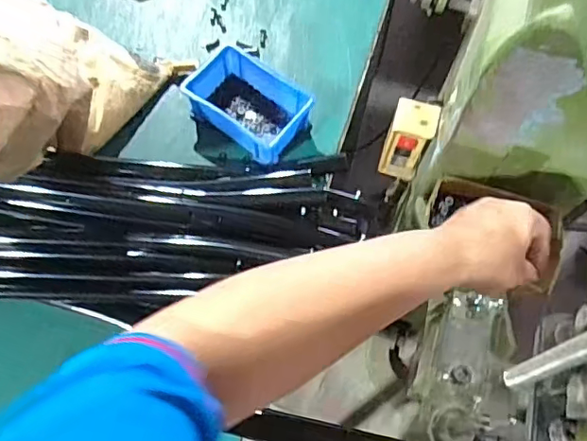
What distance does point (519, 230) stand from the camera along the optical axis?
1.353ft

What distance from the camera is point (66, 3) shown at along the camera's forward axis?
819mm

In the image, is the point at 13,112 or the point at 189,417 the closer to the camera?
the point at 189,417

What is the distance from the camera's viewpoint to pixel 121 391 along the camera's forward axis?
251mm

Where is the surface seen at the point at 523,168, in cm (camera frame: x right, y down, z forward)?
(22.8, -5.1, 54.5)

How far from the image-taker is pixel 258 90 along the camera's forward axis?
0.745 metres

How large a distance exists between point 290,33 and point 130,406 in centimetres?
65.5

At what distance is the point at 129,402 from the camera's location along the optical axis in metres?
0.248

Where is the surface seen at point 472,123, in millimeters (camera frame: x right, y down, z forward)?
(169, -91, 519)

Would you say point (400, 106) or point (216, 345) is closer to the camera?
point (216, 345)

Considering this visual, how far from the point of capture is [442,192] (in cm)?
61.5

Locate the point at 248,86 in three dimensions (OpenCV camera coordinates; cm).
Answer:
(-6.2, -18.1, 74.5)

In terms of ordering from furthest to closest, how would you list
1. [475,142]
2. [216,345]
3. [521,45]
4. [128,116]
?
[128,116], [475,142], [521,45], [216,345]

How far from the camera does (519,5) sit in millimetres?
499

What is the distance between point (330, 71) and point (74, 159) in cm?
35.8

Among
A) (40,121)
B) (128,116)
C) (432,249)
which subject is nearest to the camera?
(432,249)

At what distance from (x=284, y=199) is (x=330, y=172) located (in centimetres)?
6.8

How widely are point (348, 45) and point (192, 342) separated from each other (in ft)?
1.940

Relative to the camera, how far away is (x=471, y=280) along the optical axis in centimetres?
40.0

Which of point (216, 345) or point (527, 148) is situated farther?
point (527, 148)

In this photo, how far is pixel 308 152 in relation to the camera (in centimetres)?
71.2

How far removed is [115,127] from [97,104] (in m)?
0.037

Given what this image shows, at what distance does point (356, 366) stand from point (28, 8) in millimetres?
993
